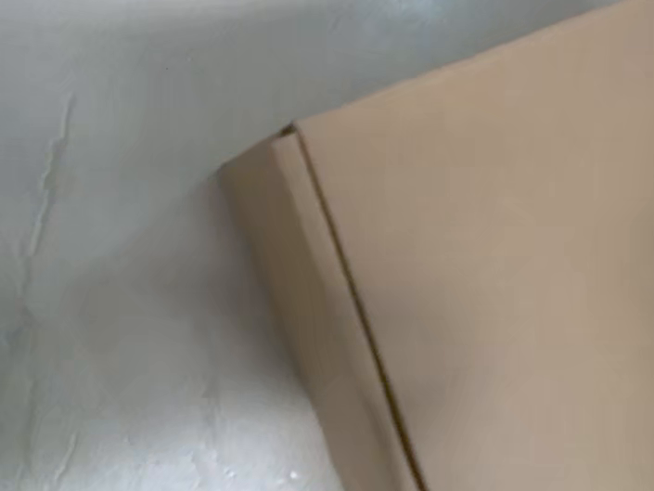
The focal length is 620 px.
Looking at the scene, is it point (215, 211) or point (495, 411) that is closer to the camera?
point (495, 411)

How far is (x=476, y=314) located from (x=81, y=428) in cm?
9.6

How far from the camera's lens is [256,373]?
0.170m

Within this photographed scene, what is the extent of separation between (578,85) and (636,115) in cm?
2.1

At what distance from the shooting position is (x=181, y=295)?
163 millimetres

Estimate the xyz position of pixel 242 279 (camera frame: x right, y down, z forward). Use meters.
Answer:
(-0.022, 0.008, 0.169)

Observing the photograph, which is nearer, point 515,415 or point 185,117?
point 515,415

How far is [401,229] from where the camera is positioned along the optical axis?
0.422 feet

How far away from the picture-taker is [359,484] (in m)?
0.160

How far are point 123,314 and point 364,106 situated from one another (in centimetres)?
7.7

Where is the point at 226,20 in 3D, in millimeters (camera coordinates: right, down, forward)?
(-26, -56, 169)

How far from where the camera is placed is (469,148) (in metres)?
0.136

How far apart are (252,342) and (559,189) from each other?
87 millimetres

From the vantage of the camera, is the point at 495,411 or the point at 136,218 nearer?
the point at 495,411

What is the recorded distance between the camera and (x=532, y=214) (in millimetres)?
141

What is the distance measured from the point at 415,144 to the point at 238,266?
62mm

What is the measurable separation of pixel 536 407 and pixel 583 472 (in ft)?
0.071

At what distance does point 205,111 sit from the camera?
0.545 ft

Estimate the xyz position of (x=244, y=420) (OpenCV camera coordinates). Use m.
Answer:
(-0.021, 0.043, 0.168)

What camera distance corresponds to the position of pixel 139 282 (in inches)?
6.27

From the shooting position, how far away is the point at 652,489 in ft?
0.508
